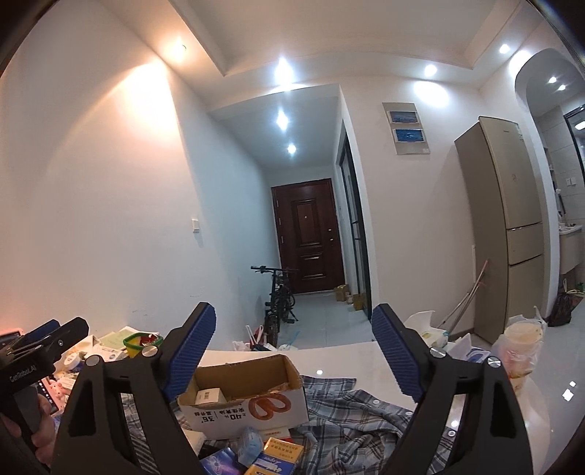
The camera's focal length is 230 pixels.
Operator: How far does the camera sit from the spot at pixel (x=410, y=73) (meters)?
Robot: 1.432 m.
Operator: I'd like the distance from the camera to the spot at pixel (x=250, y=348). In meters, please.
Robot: 1.767 m.
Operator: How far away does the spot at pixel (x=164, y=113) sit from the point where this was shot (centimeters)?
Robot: 112.6 cm.
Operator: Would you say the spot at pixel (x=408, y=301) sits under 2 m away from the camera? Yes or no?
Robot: Yes.
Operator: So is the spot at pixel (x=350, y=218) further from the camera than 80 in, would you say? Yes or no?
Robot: Yes.
